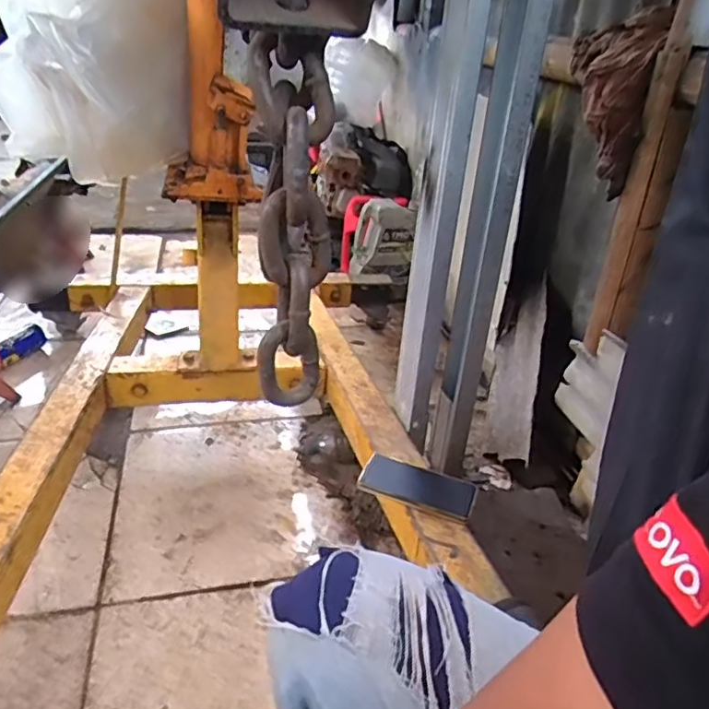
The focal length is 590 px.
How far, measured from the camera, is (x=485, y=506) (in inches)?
39.07

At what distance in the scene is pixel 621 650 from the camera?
249 millimetres

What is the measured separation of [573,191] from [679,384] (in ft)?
2.126

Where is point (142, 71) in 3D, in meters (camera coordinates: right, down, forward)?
(-0.302, -0.403, 0.813)

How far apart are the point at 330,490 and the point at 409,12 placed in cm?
145.4

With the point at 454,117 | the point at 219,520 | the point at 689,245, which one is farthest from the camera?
the point at 219,520

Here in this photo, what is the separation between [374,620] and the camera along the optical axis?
0.418m

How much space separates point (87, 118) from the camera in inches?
31.70

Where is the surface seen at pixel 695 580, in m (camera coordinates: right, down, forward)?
(0.125, 0.082, 0.226)

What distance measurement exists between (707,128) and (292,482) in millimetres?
850

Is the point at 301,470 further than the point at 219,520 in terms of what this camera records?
Yes

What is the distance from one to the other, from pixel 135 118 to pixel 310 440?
681mm

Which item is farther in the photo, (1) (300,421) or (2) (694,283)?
(1) (300,421)

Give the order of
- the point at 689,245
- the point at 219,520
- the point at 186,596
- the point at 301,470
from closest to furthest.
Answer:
the point at 689,245
the point at 186,596
the point at 219,520
the point at 301,470

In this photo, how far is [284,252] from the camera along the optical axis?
0.988 feet

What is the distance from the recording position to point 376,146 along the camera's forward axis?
6.175 ft

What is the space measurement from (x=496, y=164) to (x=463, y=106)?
0.116 metres

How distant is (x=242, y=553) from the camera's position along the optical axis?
3.213 ft

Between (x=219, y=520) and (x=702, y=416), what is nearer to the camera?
(x=702, y=416)

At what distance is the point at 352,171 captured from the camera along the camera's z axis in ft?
5.925

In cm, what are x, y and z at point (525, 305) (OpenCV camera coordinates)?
(38.4, -11.2, 133.5)

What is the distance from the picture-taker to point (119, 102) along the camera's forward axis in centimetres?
79.0

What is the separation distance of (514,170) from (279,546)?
2.262ft
